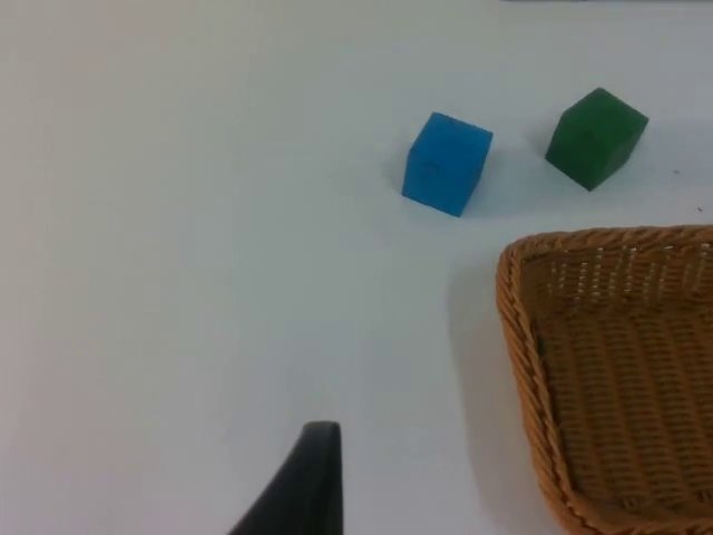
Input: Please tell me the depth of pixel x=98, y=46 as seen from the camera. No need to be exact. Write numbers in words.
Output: Sixty-two centimetres
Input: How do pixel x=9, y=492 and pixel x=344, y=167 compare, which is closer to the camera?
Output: Pixel x=9, y=492
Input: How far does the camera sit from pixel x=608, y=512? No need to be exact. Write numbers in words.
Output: Thirty-nine centimetres
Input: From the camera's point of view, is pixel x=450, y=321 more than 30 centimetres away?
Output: Yep
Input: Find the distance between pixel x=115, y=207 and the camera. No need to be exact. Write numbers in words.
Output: Fifty-two centimetres
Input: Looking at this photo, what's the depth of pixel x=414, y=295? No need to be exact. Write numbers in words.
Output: Forty-eight centimetres
